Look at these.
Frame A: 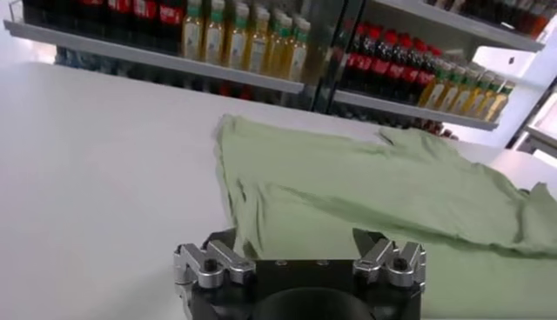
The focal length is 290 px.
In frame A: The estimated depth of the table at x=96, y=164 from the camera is 29.5 centimeters.
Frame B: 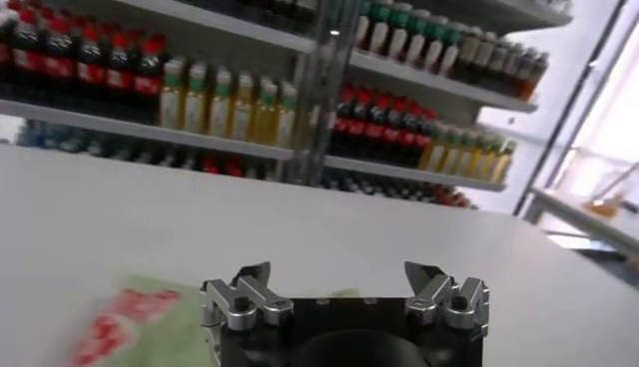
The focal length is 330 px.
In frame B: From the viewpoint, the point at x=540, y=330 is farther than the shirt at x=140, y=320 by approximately 17.1 centimeters.
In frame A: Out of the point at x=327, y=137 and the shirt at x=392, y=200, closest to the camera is the shirt at x=392, y=200.
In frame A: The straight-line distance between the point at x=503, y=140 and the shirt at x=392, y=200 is 220.8 centimeters.
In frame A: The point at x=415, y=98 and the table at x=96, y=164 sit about 122.7 centimeters from each other.
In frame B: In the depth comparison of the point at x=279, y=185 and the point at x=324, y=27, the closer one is the point at x=279, y=185.
